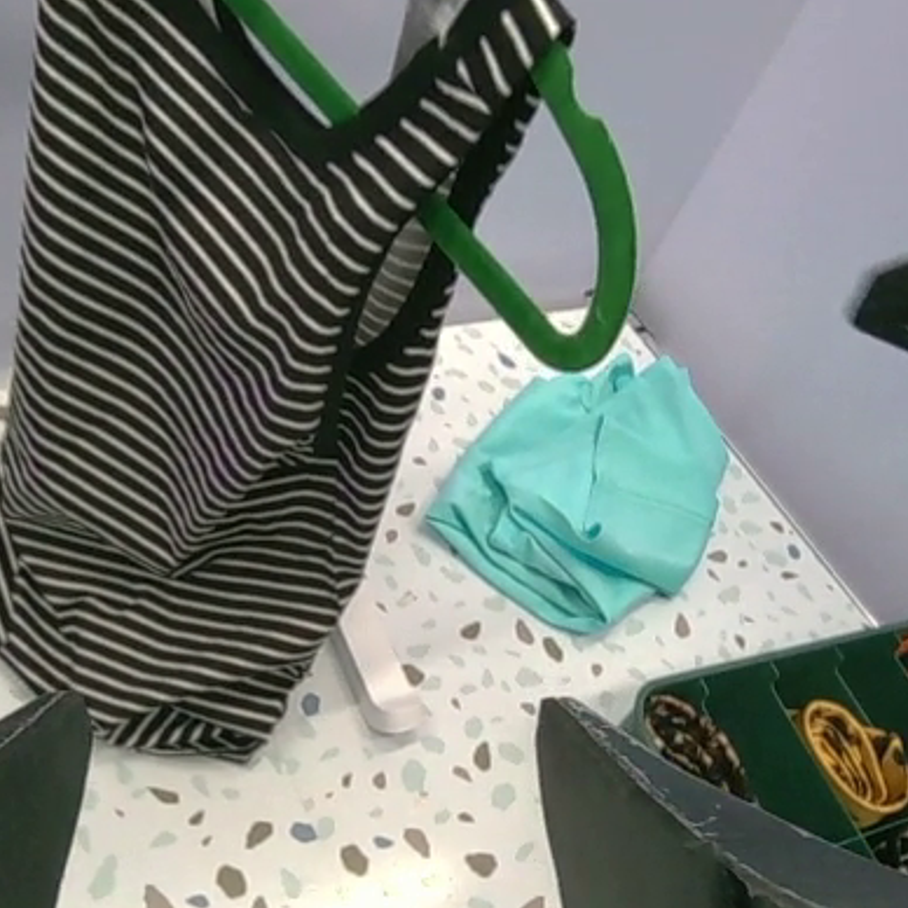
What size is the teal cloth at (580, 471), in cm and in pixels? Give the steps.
Real size ≈ 19.9 cm
Edge pixels: (511, 403), (687, 578)
Size in the image = √((687 − 511)² + (578 − 403)²) = 248 px
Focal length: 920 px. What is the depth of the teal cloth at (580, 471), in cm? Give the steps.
Distance = focal length × real size / size in the image = 920 × 19.9 / 248 = 73.8 cm
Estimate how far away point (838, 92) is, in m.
0.730
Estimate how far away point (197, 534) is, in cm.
44.5
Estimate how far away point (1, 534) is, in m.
0.520
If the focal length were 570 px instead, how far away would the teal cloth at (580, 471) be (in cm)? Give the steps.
Distance = focal length × real size / size in the image = 570 × 19.9 / 248 = 45.7 cm
